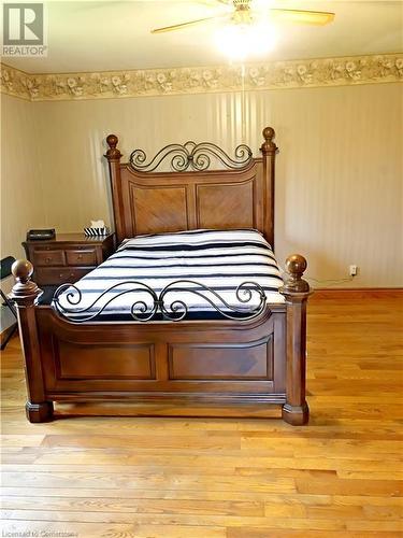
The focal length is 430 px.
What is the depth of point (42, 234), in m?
4.074
